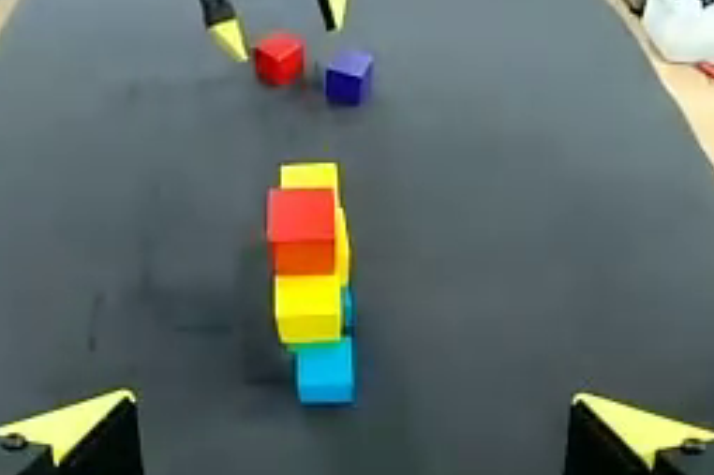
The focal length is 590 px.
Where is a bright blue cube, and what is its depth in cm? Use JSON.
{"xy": [327, 363], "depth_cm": 31.2}
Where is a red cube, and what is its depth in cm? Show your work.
Position in the image: (302, 215)
Opposite edges: (302, 189), (302, 274)
Span in the image = 274 − 189 = 85 px
True span ≈ 3.9 cm
Depth = focal length × true span / span in the image = 590 × 3.9 / 85 = 27.1 cm
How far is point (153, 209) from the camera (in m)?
0.414
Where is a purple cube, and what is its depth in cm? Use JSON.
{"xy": [352, 74], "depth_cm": 46.8}
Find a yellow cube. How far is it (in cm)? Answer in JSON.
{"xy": [307, 302], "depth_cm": 27.4}
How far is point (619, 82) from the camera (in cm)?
52.6
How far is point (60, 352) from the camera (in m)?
0.338
